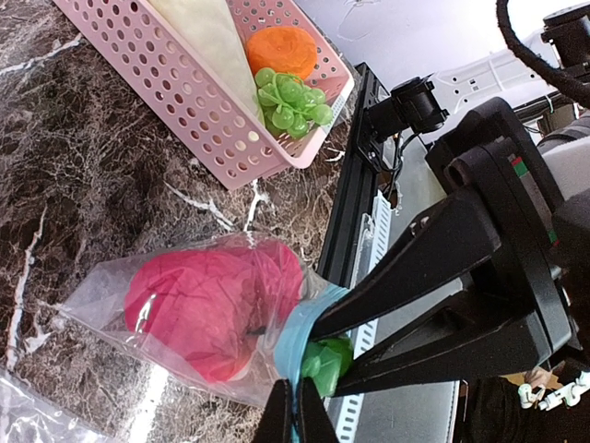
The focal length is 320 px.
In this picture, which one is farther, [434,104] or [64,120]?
[434,104]

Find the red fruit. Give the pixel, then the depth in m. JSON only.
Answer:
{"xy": [207, 308], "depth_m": 0.118}

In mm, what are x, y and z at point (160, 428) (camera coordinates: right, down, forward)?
(-88, 144, 177)

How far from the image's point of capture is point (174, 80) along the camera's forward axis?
8.13 inches

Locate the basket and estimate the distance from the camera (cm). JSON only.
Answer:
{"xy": [175, 111], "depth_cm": 22.9}

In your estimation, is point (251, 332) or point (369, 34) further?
point (369, 34)

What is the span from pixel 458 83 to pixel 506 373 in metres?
0.416

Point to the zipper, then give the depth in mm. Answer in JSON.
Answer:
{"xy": [294, 355], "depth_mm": 94}

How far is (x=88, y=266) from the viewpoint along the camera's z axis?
179 millimetres

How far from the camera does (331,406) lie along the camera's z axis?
11.46 inches

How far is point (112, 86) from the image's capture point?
0.221m

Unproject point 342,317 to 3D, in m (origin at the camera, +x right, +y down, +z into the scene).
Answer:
(0.018, 0.031, 0.099)

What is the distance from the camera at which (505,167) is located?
0.253 feet

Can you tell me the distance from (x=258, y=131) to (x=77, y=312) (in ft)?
0.559

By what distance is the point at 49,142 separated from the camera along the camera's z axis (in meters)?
0.175

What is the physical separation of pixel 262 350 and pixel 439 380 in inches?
2.65

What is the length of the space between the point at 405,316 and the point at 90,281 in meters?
0.420

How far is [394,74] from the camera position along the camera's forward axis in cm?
65.6

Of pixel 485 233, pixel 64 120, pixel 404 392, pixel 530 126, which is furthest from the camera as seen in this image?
pixel 530 126

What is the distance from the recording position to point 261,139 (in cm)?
21.8

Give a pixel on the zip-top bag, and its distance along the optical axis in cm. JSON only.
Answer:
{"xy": [101, 295], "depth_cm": 17.5}
